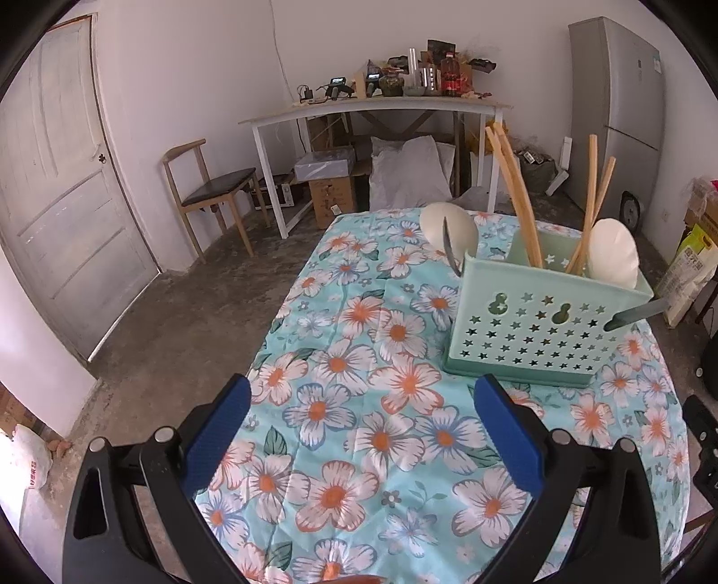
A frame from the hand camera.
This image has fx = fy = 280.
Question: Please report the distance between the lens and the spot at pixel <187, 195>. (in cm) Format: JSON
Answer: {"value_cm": 128.2}

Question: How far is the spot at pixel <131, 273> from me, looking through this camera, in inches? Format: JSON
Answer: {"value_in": 47.9}

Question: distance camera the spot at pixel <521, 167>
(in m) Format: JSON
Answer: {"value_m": 1.526}

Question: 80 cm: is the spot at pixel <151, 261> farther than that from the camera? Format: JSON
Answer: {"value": true}

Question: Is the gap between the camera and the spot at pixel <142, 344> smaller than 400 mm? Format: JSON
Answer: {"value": false}

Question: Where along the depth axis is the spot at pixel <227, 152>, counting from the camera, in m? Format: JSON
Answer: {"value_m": 1.514}

